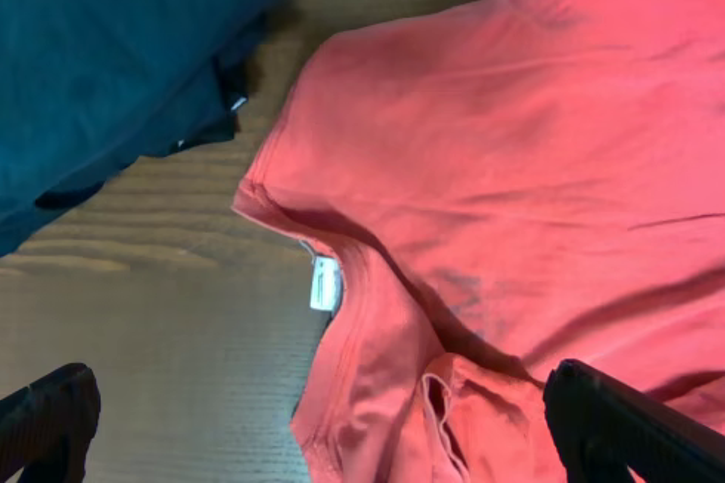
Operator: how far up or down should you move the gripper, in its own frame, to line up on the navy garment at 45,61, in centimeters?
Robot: up: 4.1
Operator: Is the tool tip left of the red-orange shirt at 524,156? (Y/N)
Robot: Y
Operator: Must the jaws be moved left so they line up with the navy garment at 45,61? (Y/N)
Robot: Y
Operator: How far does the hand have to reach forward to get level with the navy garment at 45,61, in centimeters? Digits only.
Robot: 15.2
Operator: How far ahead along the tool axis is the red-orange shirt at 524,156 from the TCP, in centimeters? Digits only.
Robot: 19.4
